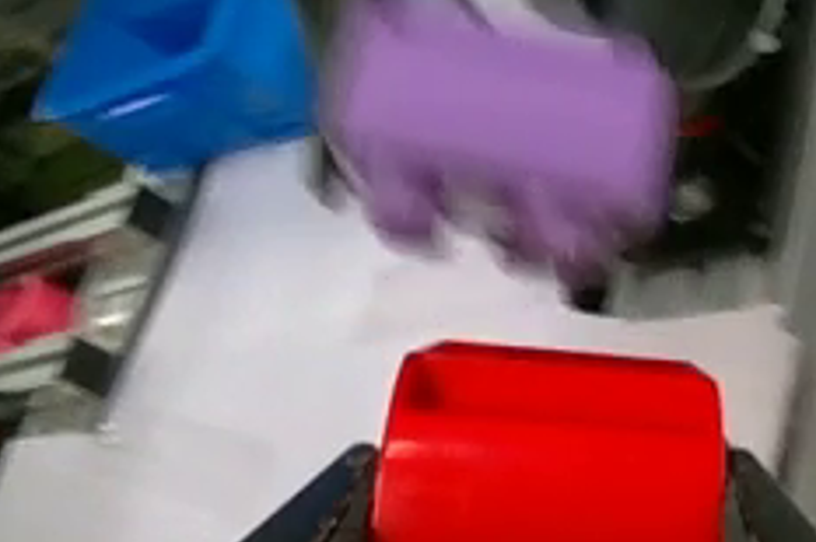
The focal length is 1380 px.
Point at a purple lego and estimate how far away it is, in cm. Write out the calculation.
Position in the image: (530, 131)
Opposite edges: (326, 102), (666, 171)
Span in the image = √((666 − 326)² + (171 − 102)²) = 347 px
True span ≈ 3.5 cm
Depth = focal length × true span / span in the image = 1380 × 3.5 / 347 = 13.9 cm
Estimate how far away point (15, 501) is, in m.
0.84
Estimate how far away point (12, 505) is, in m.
0.84
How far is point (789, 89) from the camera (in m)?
0.53
